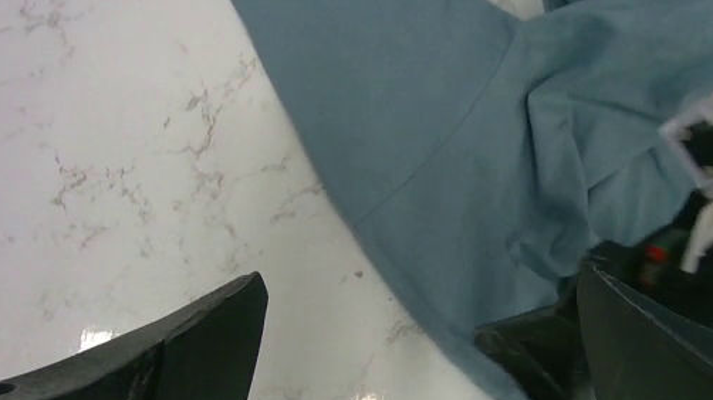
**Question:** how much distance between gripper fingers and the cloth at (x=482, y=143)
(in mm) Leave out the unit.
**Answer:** 308

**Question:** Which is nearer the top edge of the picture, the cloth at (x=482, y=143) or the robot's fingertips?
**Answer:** the cloth at (x=482, y=143)

